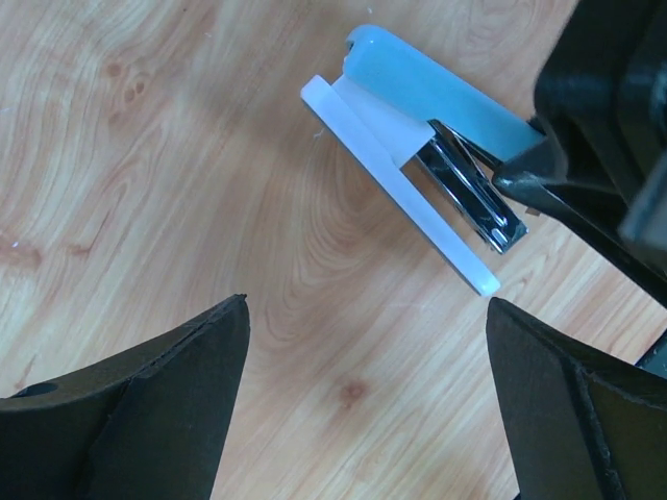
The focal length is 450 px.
**please estimate depth for the surface at (408, 292)**
About 8.3 inches.

**I want to know how far the surface at (551, 244) is from the camera.**
About 8.1 inches.

**Is the surface at (211, 107) in excess of 3.3 inches from the lens?**
Yes.

**From where the camera sits, does the surface at (444, 121) lie nearer than the surface at (399, 427)?**
Yes.

**I want to know how far the surface at (68, 72) is from the camera.**
About 7.4 inches.

**How far from the camera would you say the surface at (422, 323) is?**
About 8.5 inches.

